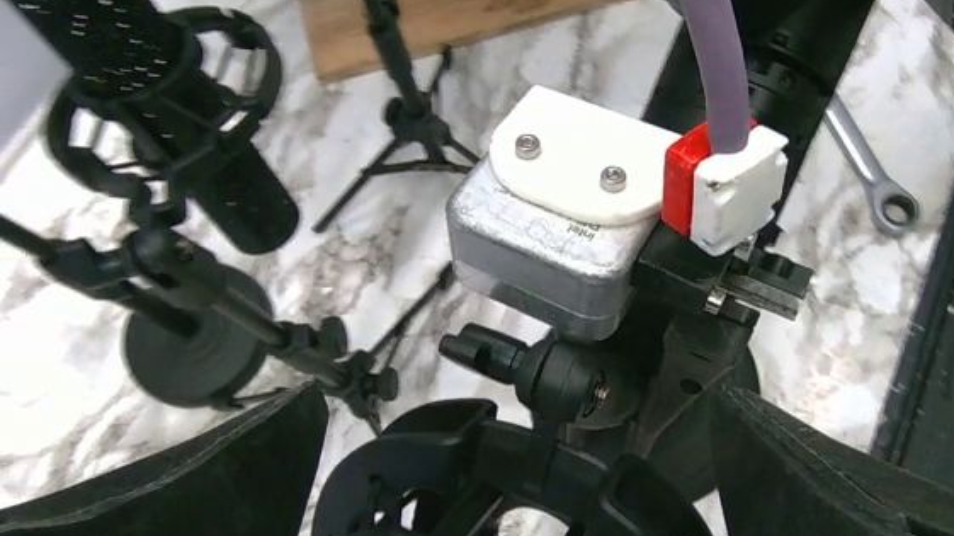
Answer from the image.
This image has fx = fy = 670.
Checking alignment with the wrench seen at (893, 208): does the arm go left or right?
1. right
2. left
1.
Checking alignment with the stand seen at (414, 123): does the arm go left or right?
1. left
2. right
1.
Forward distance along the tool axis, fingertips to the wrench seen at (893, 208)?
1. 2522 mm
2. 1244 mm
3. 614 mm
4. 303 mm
4.
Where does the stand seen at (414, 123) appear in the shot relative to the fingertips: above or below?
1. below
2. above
2.
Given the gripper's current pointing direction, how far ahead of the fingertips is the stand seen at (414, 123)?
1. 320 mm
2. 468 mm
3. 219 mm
1.
